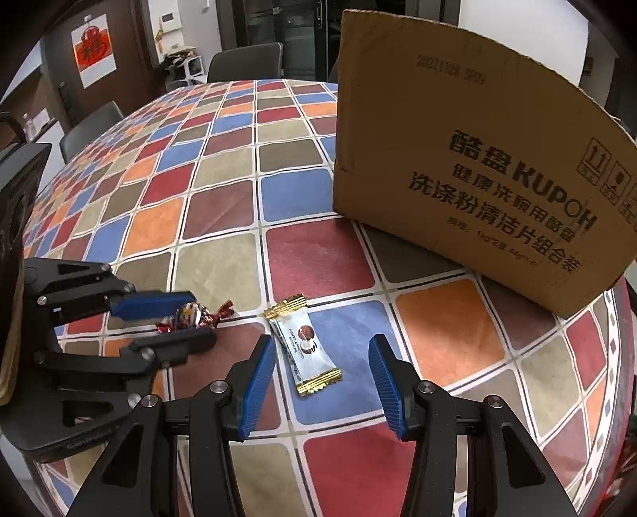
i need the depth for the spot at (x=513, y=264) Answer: Roughly 13.1 centimetres.
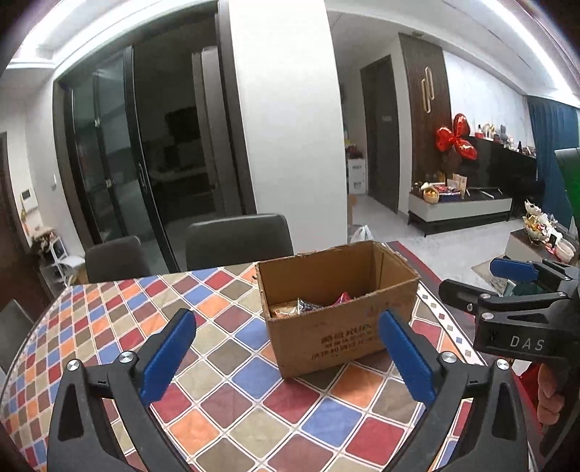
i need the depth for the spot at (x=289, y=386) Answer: Roughly 31.8 centimetres.
